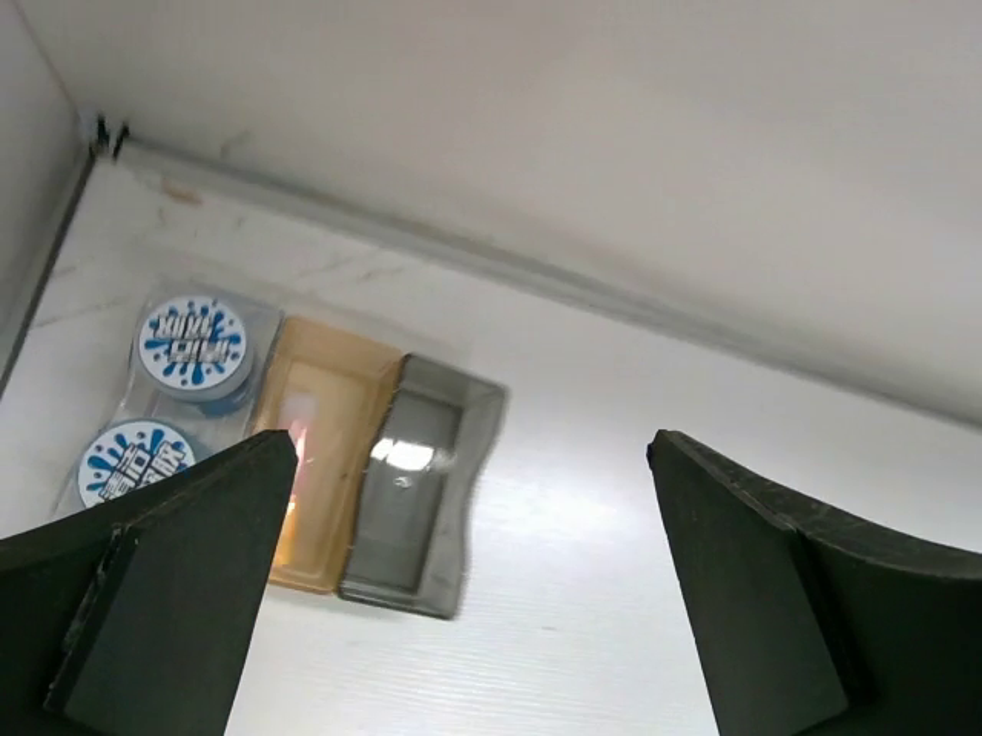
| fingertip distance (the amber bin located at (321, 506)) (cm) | 30 |
